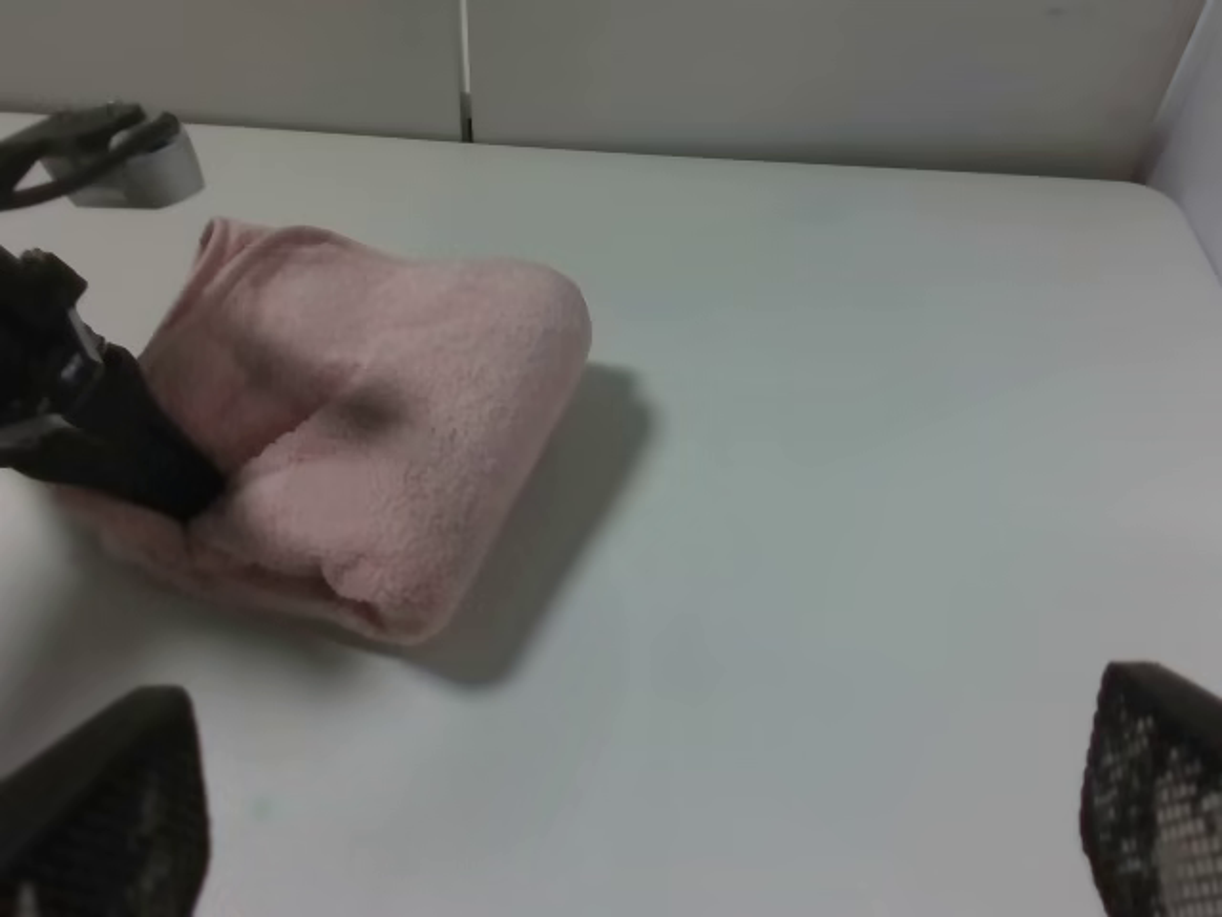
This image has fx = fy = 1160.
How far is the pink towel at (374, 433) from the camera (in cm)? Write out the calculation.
Physical span ≈ 14.9 cm
Opposite edges: (165, 322), (511, 506)
Span in the image = sqrt((511 - 165)^2 + (506 - 322)^2) = 392 px
Distance = focal length * physical span / span in the image = 1160 * 14.9 / 392 = 44.1 cm
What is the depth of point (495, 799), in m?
0.390
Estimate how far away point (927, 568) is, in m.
0.468
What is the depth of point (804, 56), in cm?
64.0
